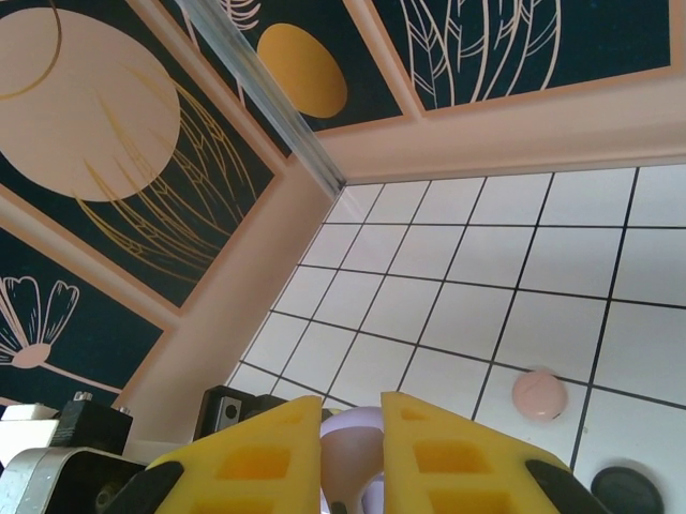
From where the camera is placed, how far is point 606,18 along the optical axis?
1.462 ft

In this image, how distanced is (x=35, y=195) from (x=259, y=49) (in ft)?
1.360

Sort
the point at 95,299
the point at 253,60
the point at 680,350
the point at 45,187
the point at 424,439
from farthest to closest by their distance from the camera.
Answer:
1. the point at 253,60
2. the point at 95,299
3. the point at 45,187
4. the point at 680,350
5. the point at 424,439

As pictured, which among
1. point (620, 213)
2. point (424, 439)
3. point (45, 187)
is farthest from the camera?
point (45, 187)

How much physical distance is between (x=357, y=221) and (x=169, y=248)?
32.4 cm

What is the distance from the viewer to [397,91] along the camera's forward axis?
0.657 meters

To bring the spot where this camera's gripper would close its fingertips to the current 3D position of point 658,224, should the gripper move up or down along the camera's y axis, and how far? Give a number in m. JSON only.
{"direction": "up", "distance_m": 0.076}

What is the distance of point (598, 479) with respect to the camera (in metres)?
0.350

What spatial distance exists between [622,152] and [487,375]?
0.350 metres

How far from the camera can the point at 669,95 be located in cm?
47.8

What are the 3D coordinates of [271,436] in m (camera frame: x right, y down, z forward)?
(-0.012, 0.030, 0.072)

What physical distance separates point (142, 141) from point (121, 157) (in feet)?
0.132

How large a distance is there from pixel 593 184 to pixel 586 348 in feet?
0.772

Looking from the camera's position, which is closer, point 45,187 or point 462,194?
point 45,187

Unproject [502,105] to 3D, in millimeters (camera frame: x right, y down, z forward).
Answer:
(224, -219, 591)

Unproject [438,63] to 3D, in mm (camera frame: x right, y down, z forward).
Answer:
(133, -274, 583)

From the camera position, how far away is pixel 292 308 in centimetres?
72.1

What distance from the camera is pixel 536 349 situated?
46.0 centimetres

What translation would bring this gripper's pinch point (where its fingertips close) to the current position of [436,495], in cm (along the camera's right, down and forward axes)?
(1.0, -0.3, -3.7)

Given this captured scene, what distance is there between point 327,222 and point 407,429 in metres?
0.759

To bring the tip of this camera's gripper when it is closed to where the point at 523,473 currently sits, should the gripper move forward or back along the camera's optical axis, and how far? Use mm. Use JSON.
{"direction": "back", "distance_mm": 34}

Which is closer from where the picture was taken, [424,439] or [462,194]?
[424,439]

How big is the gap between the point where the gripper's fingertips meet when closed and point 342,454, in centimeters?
0.8

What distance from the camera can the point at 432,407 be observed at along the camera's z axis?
0.081m

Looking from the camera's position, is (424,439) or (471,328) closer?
(424,439)

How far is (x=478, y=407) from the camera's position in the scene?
0.455 meters

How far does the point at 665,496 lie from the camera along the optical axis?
33.5 centimetres
